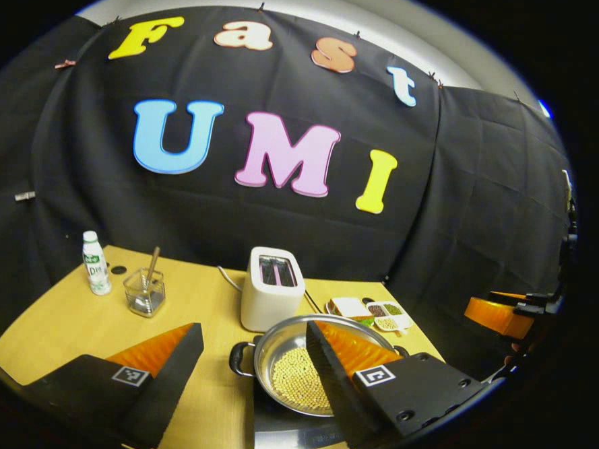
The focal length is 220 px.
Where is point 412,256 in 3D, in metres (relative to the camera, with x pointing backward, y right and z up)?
(-1.095, 0.647, -0.192)

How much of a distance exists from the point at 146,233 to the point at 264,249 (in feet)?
1.630

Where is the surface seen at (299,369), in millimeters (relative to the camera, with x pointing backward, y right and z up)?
(-314, 18, -299)

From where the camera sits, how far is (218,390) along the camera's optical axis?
0.271 meters

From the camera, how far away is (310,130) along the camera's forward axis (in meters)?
0.772

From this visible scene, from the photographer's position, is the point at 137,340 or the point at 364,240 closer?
the point at 137,340

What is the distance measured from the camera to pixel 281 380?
28.0 cm

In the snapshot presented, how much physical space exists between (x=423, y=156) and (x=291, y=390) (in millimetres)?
1244

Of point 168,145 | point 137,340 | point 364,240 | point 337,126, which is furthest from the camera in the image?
point 364,240

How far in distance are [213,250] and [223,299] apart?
29.9cm

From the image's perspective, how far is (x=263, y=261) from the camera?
54.4 centimetres

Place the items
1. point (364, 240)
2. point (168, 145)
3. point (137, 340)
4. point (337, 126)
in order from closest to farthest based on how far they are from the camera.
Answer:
point (137, 340) → point (168, 145) → point (337, 126) → point (364, 240)

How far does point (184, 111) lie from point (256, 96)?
0.271 meters

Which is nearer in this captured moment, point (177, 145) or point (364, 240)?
point (177, 145)

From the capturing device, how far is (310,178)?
0.831 metres

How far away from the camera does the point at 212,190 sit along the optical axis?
2.390ft

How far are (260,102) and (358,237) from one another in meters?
0.774

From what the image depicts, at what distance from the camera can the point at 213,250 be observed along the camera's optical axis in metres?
0.804

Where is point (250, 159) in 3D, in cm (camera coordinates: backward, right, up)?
(-73.6, -17.0, 27.2)

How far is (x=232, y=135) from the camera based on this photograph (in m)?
0.686

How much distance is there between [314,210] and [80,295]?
892mm

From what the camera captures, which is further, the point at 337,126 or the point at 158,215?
the point at 337,126

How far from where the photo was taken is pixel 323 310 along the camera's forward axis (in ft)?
1.933
